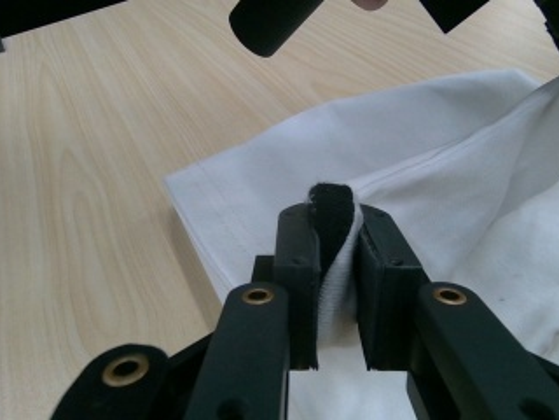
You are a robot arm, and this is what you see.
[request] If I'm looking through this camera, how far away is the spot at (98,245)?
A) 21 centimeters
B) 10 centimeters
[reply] A
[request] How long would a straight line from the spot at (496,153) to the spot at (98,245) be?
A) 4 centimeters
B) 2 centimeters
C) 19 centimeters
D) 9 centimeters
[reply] C
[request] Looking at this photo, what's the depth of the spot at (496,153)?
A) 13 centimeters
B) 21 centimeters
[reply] A
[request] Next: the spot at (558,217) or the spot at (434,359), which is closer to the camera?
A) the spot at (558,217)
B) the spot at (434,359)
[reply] B
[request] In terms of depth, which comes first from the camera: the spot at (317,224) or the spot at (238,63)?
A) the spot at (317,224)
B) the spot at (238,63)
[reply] A
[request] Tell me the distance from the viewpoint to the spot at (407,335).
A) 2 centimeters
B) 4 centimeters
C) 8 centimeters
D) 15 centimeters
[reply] C
